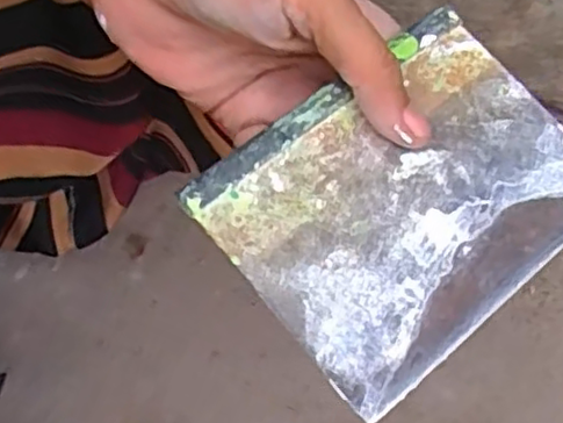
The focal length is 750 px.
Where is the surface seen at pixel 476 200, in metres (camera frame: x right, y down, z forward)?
(0.063, -0.004, 0.241)

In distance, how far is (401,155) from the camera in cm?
24.3

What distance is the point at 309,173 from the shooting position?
23.8 cm

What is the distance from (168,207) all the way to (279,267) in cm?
42.0

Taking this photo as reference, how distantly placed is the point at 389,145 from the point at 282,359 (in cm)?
36.5

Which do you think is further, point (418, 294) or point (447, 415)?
point (447, 415)

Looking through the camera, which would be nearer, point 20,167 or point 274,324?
point 20,167

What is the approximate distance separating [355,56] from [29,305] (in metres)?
0.472

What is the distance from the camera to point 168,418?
1.898 ft

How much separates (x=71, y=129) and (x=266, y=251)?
23.9 cm

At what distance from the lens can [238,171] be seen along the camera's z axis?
235mm

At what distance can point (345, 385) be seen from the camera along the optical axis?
21.7cm

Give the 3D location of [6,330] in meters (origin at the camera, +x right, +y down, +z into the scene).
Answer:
(-0.221, 0.096, 0.617)

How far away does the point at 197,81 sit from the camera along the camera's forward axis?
0.859 ft

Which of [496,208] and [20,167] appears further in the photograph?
[20,167]

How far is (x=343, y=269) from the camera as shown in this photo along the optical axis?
0.228 metres

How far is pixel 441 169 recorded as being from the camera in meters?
0.244

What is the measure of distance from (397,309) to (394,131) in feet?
0.183

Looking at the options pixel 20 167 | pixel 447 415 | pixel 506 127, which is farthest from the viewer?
pixel 447 415

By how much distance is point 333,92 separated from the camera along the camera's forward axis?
24.7cm

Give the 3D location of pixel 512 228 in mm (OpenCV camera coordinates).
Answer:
(74, 5, 238)

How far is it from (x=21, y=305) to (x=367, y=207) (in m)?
0.463

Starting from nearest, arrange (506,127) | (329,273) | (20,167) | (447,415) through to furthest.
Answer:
1. (329,273)
2. (506,127)
3. (20,167)
4. (447,415)
